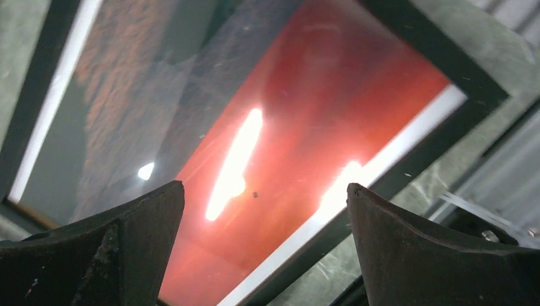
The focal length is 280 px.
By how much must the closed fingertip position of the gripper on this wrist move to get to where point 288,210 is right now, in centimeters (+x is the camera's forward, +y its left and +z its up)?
(13.1, -2.0, -4.1)

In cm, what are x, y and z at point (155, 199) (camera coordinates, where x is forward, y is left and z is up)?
(11.2, 4.9, -2.0)

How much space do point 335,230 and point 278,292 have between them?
4.37 inches

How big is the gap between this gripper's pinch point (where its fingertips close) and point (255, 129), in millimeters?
116

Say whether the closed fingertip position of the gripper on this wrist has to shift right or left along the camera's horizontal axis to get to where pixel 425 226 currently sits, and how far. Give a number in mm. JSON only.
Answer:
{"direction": "right", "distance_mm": 52}

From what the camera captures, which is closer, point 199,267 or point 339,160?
point 339,160

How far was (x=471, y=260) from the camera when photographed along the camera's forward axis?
53 mm

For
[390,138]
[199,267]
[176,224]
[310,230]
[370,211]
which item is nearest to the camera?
[370,211]

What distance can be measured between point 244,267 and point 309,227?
0.311 feet

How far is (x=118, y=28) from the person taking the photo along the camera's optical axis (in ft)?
0.80

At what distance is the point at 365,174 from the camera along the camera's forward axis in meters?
0.26

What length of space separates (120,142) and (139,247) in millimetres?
223

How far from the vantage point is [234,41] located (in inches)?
9.15

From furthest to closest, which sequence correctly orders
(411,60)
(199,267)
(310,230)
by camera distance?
(199,267) → (310,230) → (411,60)

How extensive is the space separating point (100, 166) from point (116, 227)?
10.18 inches

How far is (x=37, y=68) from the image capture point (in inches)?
10.59

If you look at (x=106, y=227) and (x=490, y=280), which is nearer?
(x=490, y=280)

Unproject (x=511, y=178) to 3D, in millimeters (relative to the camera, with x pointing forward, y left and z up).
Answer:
(243, -211, -24)

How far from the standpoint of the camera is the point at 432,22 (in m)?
0.20

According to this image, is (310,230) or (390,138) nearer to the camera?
(390,138)

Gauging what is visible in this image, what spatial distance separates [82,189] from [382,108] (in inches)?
13.16

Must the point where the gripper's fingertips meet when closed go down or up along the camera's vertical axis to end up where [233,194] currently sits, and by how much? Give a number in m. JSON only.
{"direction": "down", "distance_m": 0.025}

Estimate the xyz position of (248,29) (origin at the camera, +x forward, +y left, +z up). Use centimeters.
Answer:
(22.7, 2.2, 10.1)

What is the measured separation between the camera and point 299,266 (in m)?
0.30

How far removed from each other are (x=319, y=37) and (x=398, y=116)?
0.09 m

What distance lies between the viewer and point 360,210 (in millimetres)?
124

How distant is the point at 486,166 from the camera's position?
9.58 inches
